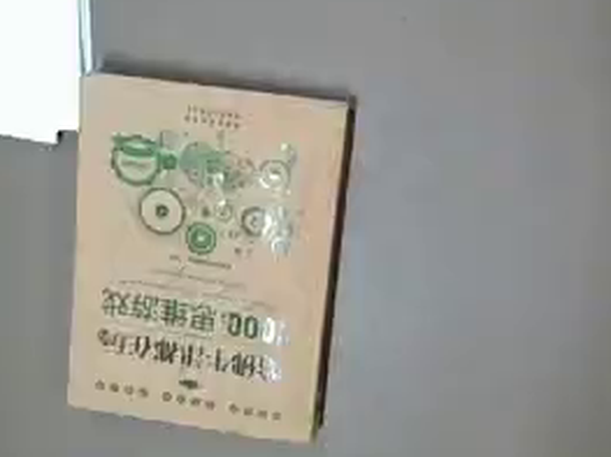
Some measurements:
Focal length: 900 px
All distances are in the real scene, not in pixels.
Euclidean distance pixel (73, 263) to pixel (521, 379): 31.2 cm
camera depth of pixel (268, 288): 59.9 cm
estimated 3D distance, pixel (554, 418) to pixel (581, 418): 1.9 cm
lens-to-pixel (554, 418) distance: 59.1 cm
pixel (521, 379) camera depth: 59.0 cm
